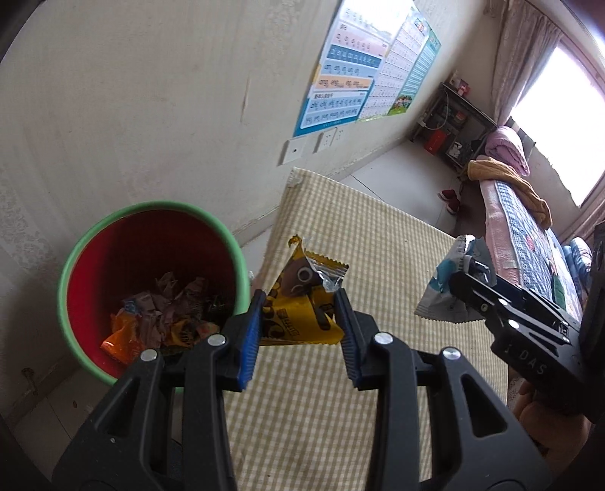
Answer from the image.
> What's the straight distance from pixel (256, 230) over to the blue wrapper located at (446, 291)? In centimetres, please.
74.9 cm.
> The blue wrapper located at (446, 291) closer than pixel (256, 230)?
Yes.
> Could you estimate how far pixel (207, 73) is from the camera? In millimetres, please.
281 mm.
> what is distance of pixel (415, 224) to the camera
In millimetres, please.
445 mm.
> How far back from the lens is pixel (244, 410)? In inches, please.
7.3 in.
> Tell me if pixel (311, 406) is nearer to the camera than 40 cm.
Yes.
